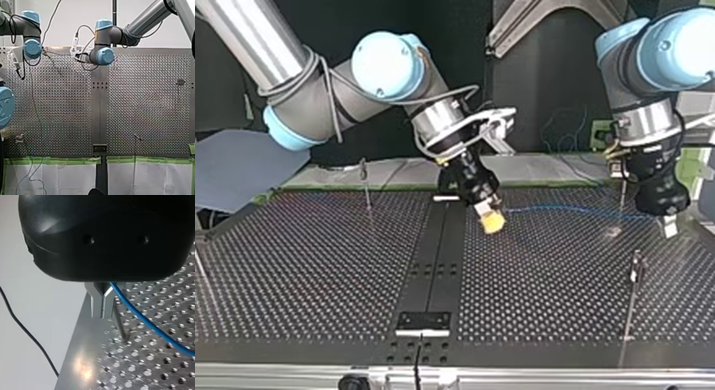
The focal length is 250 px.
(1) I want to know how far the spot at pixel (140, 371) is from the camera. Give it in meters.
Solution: 0.313 m.
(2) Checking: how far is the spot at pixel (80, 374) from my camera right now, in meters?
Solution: 0.325 m.
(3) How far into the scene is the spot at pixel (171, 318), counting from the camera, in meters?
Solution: 0.344 m.
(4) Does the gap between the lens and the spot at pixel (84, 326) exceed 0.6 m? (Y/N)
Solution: N.
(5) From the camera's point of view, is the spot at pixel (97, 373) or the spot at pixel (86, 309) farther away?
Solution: The spot at pixel (86, 309).
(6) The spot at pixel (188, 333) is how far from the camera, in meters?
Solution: 0.328 m.
